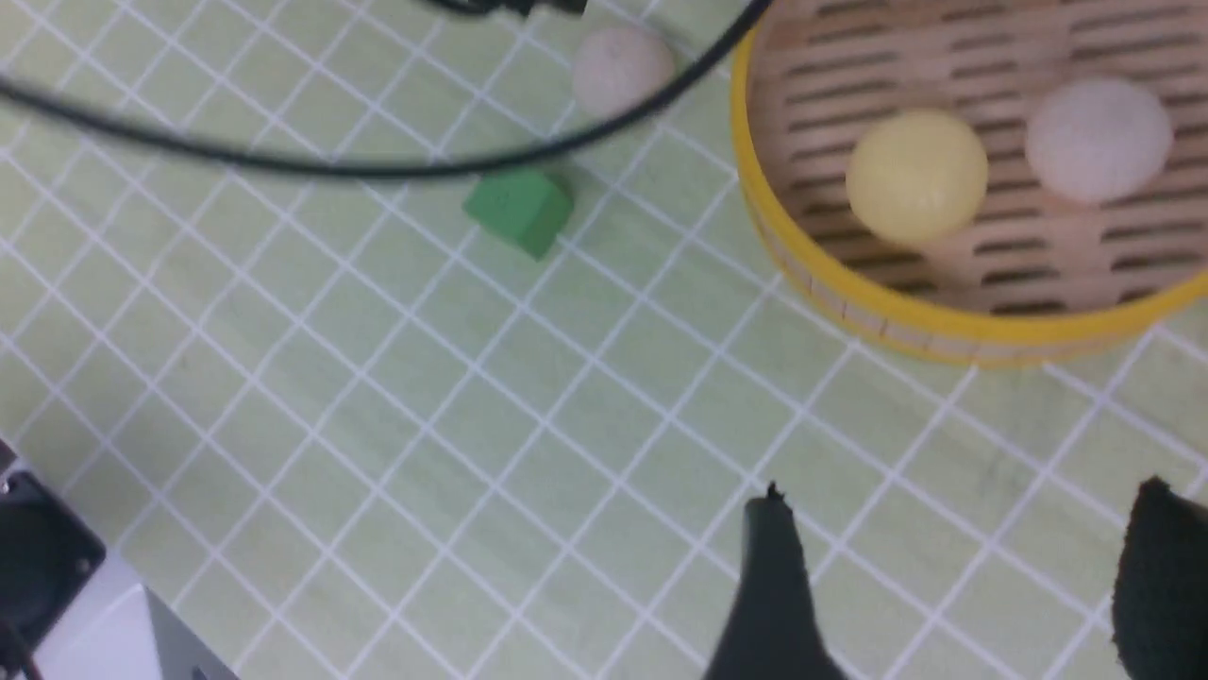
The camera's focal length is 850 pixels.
Does a 24 mm opening suffice to grasp the green cube across its width?
[A] Yes
[B] No
Answer: B
what is distance of the yellow bun to the camera
[A] 243 mm
[B] 173 mm
[C] 342 mm
[D] 124 mm
Answer: C
Range to the green cube?
[A] 407 mm
[B] 594 mm
Answer: A
